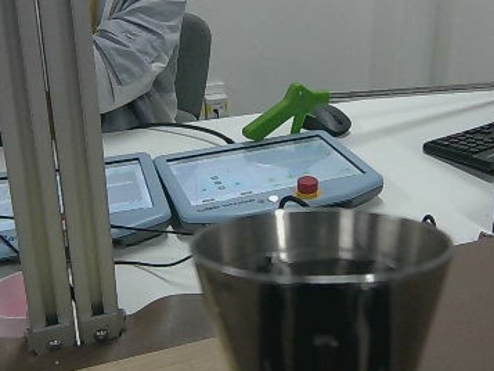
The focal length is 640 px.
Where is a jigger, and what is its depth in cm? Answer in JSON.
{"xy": [323, 296], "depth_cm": 9.5}
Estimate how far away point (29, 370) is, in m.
0.452
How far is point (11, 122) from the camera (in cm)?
41.1
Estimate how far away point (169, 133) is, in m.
1.159
